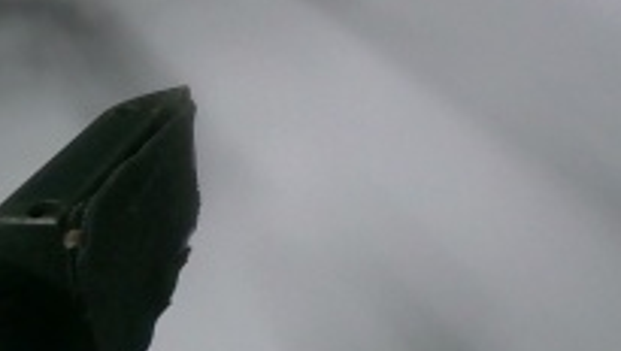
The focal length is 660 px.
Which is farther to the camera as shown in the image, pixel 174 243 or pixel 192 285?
pixel 192 285

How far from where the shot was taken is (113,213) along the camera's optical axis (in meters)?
0.07

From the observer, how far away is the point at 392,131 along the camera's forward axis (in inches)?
8.92

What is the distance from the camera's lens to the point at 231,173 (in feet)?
0.78

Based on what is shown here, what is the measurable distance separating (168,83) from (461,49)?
122mm

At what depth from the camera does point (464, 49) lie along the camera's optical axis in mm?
239

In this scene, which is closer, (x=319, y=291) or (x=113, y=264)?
(x=113, y=264)

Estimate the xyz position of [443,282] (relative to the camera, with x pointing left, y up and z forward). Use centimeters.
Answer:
(-3.9, -3.0, 19.0)

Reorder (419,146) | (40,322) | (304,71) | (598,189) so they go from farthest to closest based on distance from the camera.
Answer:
(304,71) → (419,146) → (598,189) → (40,322)

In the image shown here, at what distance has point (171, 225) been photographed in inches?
3.41

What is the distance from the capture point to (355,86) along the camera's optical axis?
0.24m

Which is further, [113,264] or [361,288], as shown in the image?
[361,288]

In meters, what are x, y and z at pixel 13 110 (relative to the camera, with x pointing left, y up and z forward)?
(0.128, 0.029, 0.297)

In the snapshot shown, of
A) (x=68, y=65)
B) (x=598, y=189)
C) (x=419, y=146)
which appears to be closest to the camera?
(x=598, y=189)

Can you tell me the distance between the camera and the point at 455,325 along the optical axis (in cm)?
18.2

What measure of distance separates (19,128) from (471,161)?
0.19 m

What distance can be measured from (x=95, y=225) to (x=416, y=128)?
16.8 centimetres

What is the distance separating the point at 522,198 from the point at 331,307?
0.07 m

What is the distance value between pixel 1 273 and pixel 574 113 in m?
0.18

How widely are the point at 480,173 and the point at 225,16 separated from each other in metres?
0.14

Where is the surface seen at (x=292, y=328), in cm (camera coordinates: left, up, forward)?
(0.5, -4.4, 19.8)

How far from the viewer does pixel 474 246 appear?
7.61 inches

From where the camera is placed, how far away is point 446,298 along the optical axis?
187mm
